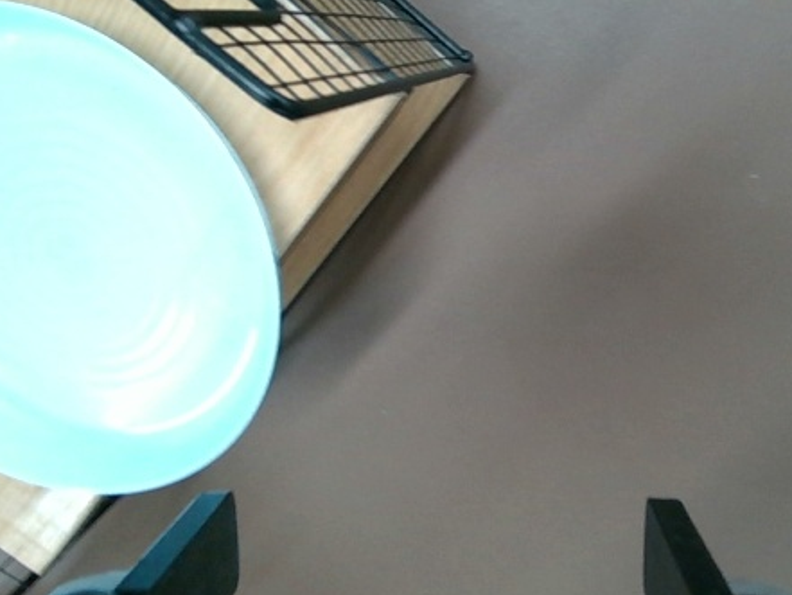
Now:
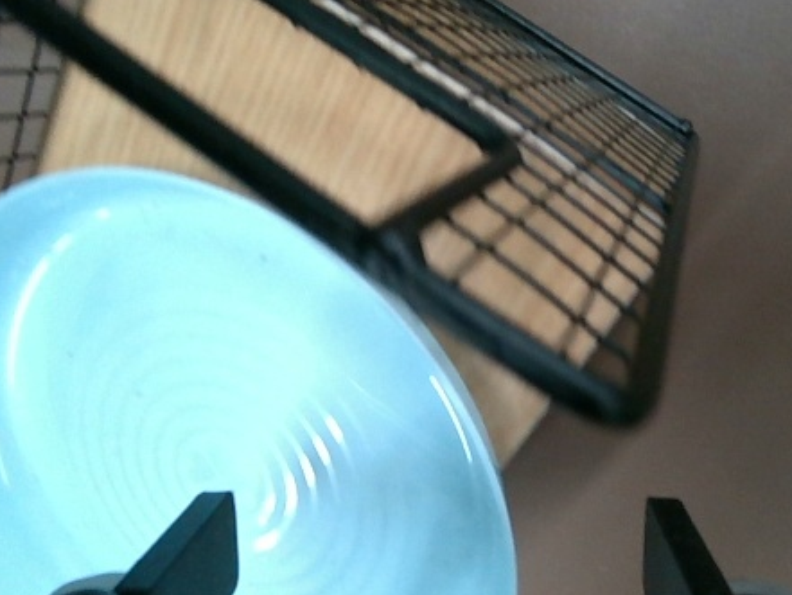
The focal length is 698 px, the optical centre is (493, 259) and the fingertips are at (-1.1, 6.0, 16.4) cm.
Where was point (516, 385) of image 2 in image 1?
[294, 191]
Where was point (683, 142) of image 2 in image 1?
[455, 63]
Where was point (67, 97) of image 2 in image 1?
out of view
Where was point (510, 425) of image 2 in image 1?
[289, 217]
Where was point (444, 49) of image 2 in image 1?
out of view
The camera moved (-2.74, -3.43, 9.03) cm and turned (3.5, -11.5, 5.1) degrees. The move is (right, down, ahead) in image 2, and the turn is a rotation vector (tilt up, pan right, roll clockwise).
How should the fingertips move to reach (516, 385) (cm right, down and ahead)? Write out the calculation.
Same point in image 1: (294, 191)
Lens distortion: small
Corrected for the turn = (294, 191) rotated by (-3.5, 11.5, -5.1) degrees = (436, 247)
Parallax in y = 247 - 385 = -138 px
Pixels from centre = 247 - 259 = -12 px
Depth = (focal length * move down - pixels from centre * move ahead) / parallax = (698 * (-3.43) - (-12) * 9.03) / (-138) = (-2394.14 - (-108.36)) / (-138) = -2285.78 / (-138) = 16.6 cm
Right of the camera = (x - centre x) * depth / focal length = (516 - 493) * 16.6 / 698 = 0.5 cm
Down from the camera = (y - centre y) * depth / focal length = (385 - 259) * 16.6 / 698 = 3.0 cm
Offset = (right, down, depth) - fingertips = (0.5, 3.0, 16.6) - (-1.1, 6.0, 16.4) = (1.6, -3.0, 0.2) cm
Between the fingers? no
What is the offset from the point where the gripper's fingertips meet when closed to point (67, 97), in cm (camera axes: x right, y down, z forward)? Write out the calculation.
Same point in image 1: out of view, so can't triangulate
Depth by eye ~ 18.2 cm
Right of the camera = (x - centre x) * depth / focal length = (67 - 493) * 18.2 / 698 = -11.1 cm
Down from the camera = (y - centre y) * depth / focal length = (97 - 259) * 18.2 / 698 = -4.2 cm
Offset = (right, down, depth) - fingertips = (-11.1, -4.2, 18.2) - (-1.1, 6.0, 16.4) = (-10.0, -10.2, 1.8) cm
Between the fingers? no
